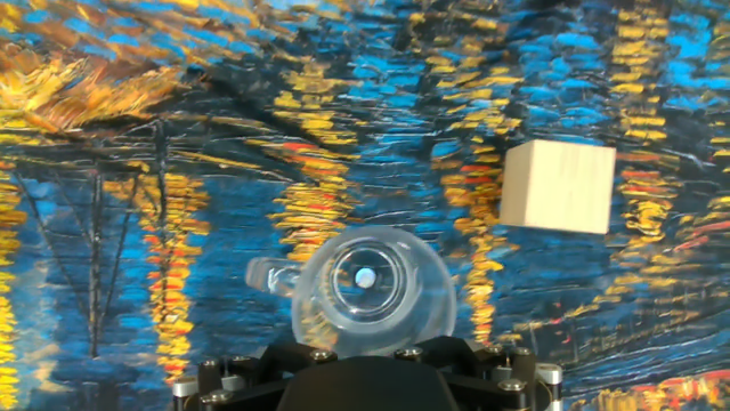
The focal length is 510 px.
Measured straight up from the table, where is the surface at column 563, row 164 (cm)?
5.6 cm
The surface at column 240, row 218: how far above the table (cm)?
0.0 cm
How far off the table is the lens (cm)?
41.4 cm
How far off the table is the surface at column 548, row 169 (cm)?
5.6 cm
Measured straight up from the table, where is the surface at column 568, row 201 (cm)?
5.7 cm
